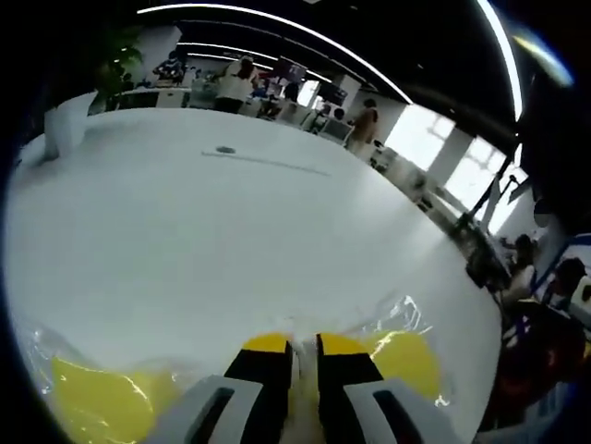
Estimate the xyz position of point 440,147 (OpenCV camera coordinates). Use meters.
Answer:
(3.222, -2.242, 3.426)

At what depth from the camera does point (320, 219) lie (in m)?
0.272

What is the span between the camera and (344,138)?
272.7 centimetres

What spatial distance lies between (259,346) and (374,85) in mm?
6527

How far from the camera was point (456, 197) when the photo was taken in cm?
326.8

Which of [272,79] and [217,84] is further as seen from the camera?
[272,79]

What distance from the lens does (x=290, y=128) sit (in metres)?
0.843

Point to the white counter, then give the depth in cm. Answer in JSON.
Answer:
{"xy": [212, 231], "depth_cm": 17.5}

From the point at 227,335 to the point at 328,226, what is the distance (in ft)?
0.637

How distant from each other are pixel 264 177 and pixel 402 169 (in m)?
4.661

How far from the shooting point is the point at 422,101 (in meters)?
3.311

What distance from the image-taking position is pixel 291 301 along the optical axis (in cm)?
15.5

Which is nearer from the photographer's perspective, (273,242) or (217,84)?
(273,242)

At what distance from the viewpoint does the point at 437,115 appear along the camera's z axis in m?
3.291

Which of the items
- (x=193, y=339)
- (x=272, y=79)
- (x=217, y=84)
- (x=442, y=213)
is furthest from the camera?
(x=272, y=79)

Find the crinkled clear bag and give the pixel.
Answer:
(392, 314)

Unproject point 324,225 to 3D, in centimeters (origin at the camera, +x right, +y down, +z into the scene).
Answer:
(2.6, -2.2, 26.4)

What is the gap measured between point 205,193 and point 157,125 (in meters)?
0.383

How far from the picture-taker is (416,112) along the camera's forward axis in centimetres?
372.6
